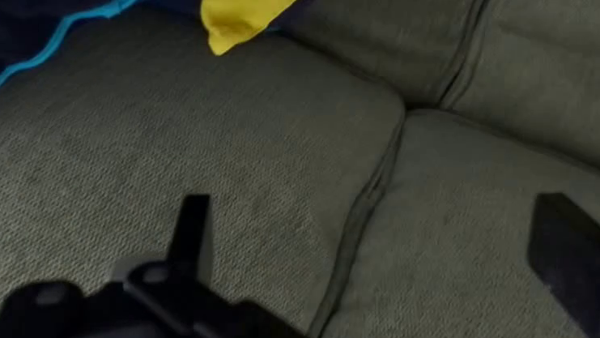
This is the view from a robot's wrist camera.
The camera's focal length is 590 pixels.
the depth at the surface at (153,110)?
about 43.6 centimeters
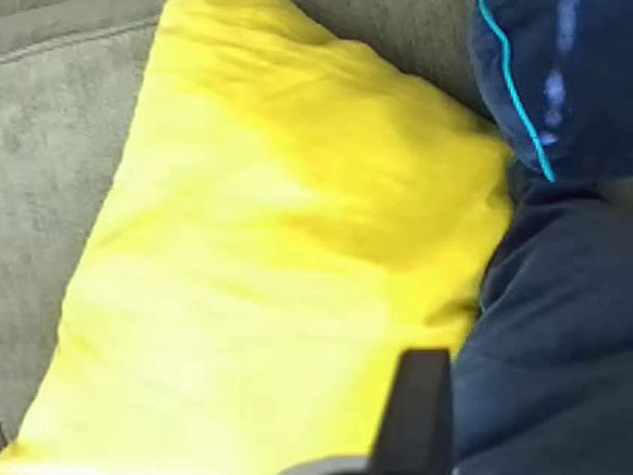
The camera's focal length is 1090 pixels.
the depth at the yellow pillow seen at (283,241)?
about 75.6 centimeters
